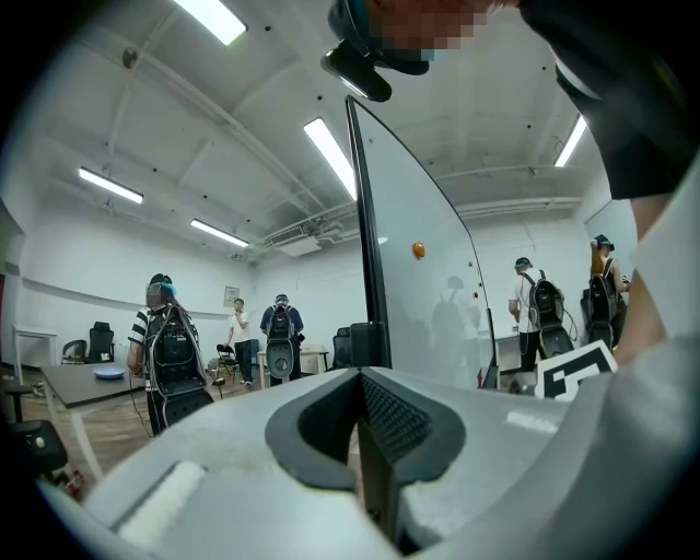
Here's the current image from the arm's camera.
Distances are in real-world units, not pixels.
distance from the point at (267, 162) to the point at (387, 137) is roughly 2.52 m
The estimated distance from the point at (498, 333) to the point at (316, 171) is 3.97 m.
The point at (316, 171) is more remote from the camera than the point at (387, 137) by 1.93 m.
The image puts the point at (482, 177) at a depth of 2.20 m.
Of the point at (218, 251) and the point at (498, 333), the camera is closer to the point at (498, 333).
